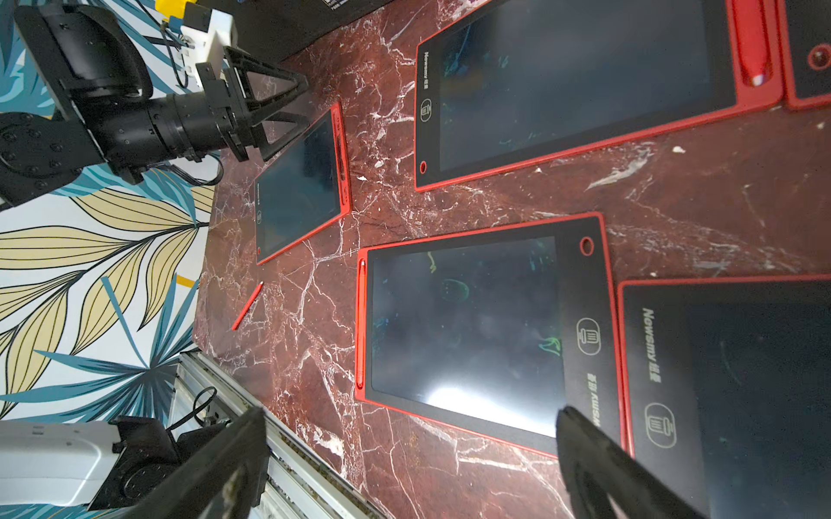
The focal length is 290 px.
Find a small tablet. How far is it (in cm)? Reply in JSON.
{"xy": [486, 332], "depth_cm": 22.0}
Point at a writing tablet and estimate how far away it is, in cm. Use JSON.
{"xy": [725, 348], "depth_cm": 14.4}
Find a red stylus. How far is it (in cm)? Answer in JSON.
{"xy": [258, 289], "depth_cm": 45.1}
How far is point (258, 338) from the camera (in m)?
0.437
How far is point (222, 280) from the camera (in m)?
0.544
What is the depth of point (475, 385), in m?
0.221
